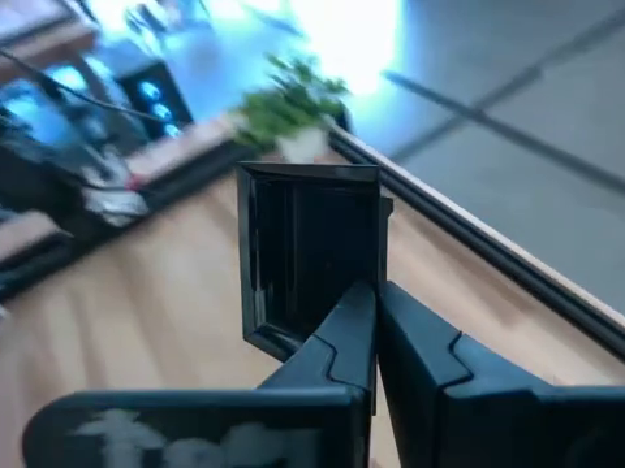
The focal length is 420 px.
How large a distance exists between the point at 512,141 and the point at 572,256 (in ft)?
2.213

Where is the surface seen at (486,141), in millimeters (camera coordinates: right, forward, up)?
(796, 1878, 426)

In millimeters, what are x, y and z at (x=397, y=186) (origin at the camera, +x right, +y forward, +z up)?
(114, 556, 63)

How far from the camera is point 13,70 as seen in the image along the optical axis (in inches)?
51.86

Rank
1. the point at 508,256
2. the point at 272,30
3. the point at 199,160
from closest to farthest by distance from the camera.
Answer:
the point at 508,256
the point at 199,160
the point at 272,30

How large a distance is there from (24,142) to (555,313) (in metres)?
0.620

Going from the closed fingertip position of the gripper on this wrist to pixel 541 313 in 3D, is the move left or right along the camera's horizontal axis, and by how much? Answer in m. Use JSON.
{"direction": "right", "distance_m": 0.209}

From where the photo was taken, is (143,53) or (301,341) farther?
(143,53)

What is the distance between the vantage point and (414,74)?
239.1cm

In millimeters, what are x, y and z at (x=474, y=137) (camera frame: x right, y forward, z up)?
(756, 1918, 452)

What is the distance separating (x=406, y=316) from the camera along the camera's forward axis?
0.082m

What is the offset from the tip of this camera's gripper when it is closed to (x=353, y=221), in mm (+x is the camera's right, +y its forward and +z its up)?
(-6, 14, 21)

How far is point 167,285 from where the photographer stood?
55.3 cm

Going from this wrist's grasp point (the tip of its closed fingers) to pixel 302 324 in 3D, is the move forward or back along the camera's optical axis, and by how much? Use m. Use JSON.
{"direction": "forward", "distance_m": 0.031}

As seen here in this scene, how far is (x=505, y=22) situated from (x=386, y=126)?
1.231 metres

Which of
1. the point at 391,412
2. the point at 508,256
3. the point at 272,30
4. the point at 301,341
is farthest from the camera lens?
the point at 272,30

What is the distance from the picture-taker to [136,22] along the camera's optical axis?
11.400ft

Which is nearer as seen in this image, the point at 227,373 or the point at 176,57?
the point at 227,373

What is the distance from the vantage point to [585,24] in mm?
2342

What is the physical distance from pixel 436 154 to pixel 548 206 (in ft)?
1.786

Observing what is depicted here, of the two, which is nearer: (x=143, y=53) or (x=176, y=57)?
(x=143, y=53)

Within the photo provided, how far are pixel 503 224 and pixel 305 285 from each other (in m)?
1.583

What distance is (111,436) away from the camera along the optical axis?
35 millimetres

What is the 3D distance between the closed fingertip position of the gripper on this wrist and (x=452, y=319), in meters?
0.349

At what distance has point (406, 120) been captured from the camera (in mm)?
2123

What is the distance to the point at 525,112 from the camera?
1949mm

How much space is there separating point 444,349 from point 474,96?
91.47 inches
